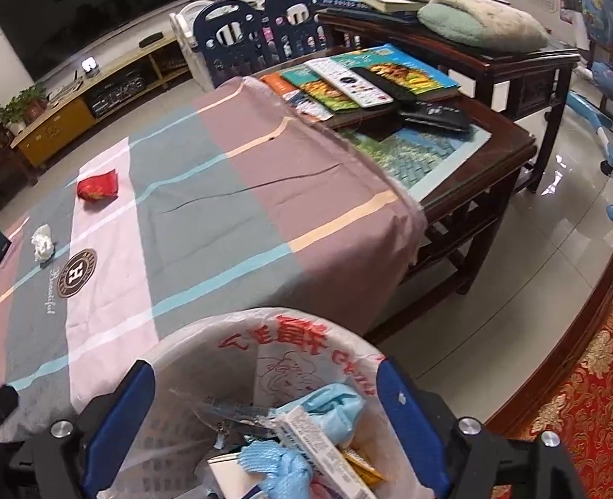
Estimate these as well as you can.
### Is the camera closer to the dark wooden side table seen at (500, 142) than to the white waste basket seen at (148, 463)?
no

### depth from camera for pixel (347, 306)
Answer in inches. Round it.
13in

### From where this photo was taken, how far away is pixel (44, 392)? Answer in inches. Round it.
10in

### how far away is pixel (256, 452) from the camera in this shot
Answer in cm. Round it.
24cm

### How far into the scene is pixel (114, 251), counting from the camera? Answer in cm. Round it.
36cm

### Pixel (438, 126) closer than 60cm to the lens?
yes

